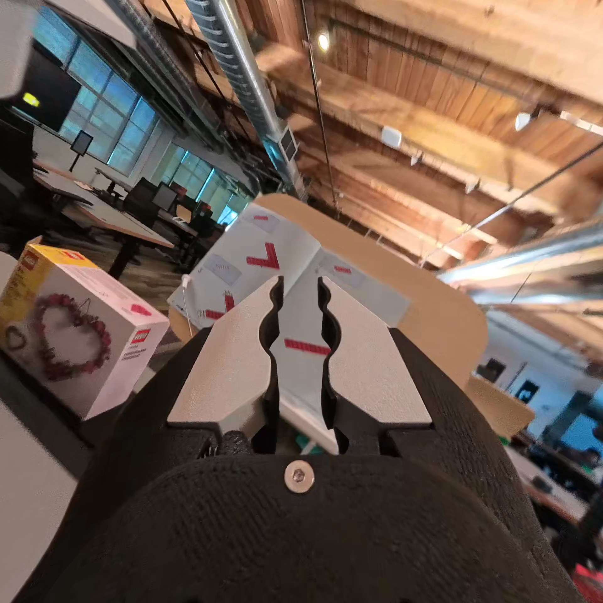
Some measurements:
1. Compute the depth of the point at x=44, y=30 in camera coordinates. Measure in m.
4.502
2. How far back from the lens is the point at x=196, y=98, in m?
4.949
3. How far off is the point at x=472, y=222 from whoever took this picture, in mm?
3910
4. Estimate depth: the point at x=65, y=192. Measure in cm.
180.5
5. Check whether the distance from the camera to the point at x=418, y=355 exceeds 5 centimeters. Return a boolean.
True
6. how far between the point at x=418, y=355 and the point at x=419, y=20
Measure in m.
2.809
